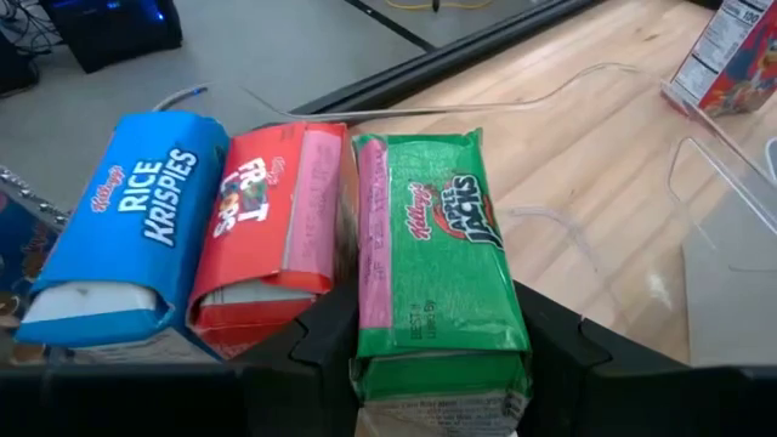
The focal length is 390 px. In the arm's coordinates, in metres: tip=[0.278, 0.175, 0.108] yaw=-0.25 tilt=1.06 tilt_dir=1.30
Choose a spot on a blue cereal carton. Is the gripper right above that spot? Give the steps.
Blue cereal carton: pixel (112, 287)
Where the gripper would land: (428, 290)
Gap right in the picture: about -0.077 m
Gap up in the picture: about -0.008 m
Picture right, in the arm's axes = (cos(yaw), sin(yaw)) = (cos(-0.25), sin(-0.25)) = (0.969, -0.247)
Picture up, in the arm's axes = (-sin(yaw), cos(yaw)) = (0.247, 0.969)
Move = gap right * picture right + gap up * picture up = -0.077 * (0.969, -0.247) + (-0.008) * (0.247, 0.969) = (-0.077, 0.011) m
Goal = tip + move = (0.278, 0.175) + (-0.077, 0.011) = (0.201, 0.186) m
Length of the move = sqrt((-0.077)^2 + 0.011^2) = 0.078 m
Lined up (within 0.02 m)? 0.078 >= 0.02, so no
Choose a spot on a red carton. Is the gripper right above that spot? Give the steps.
Red carton: pixel (724, 80)
Where the gripper would land: (428, 290)
Gap right in the picture: about 0.270 m
Gap up in the picture: about 0.247 m
Picture right, in the arm's axes = (cos(yaw), sin(yaw)) = (cos(-0.25), sin(-0.25)) = (0.969, -0.247)
Picture up, in the arm's axes = (-sin(yaw), cos(yaw)) = (0.247, 0.969)
Move = gap right * picture right + gap up * picture up = 0.270 * (0.969, -0.247) + 0.247 * (0.247, 0.969) = (0.323, 0.173) m
Goal = tip + move = (0.278, 0.175) + (0.323, 0.173) = (0.601, 0.348) m
Length of the move = sqrt(0.323^2 + 0.173^2) = 0.366 m
Lined up (within 0.02 m)? 0.366 >= 0.02, so no
